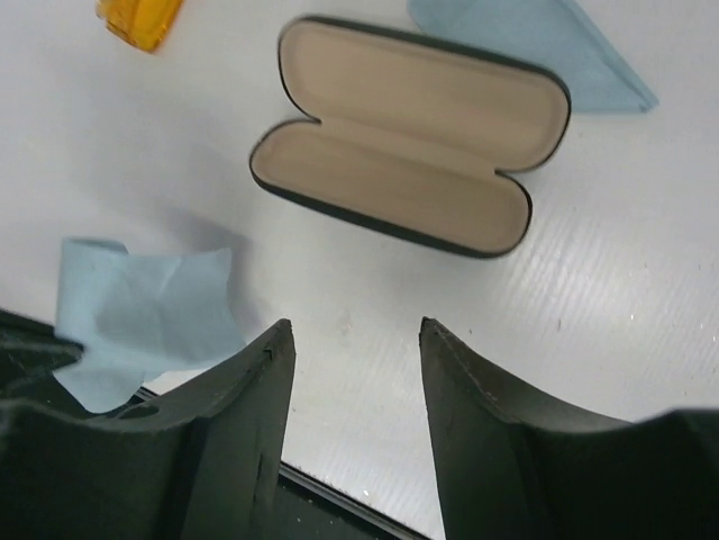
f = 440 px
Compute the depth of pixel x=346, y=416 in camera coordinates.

roughly 11.7 in

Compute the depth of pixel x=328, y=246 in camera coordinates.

roughly 11.3 in

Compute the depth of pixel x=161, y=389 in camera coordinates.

roughly 13.2 in

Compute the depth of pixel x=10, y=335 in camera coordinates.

roughly 6.9 in

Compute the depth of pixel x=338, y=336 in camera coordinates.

roughly 11.5 in

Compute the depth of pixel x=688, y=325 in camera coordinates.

roughly 9.5 in

